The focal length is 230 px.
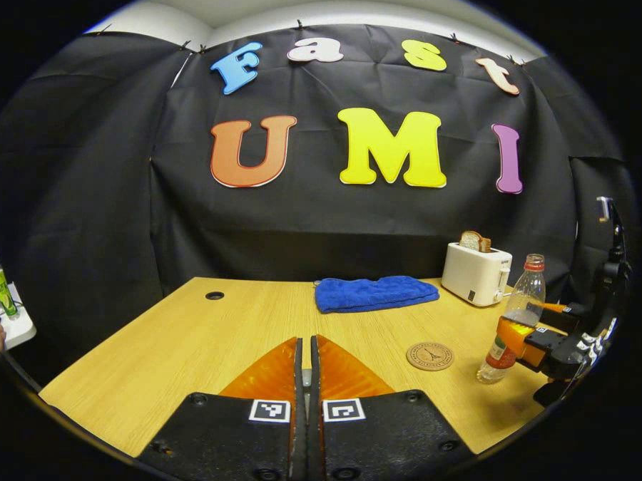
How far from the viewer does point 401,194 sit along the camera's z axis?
63.8 centimetres

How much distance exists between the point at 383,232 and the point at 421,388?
1.612ft

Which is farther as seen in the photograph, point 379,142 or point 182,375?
point 379,142

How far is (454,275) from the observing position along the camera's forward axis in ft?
1.86

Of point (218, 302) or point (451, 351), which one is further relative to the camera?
point (218, 302)

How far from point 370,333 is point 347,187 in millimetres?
455

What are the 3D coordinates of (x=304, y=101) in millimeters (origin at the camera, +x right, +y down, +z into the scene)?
(-48, -537, 640)

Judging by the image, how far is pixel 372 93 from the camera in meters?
0.60

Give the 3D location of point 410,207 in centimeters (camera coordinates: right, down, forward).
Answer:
(26.8, -11.2, 63.9)

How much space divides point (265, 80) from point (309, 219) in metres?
0.64

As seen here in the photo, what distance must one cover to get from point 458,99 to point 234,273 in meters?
1.07

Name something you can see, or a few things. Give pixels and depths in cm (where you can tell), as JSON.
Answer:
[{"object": "folded blue cloth", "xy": [374, 293], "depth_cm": 54.7}, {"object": "green bottle", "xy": [2, 287]}, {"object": "round cork coaster", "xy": [429, 355], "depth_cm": 31.3}, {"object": "white toaster", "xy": [476, 273], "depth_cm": 48.1}, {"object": "wooden table", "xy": [175, 355], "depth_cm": 27.7}]

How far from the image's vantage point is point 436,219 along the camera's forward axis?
2.077ft

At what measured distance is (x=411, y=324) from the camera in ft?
1.42

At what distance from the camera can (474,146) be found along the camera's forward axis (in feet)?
1.89

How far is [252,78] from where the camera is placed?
0.64 metres

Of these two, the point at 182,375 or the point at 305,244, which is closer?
the point at 182,375

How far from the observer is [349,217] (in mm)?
655
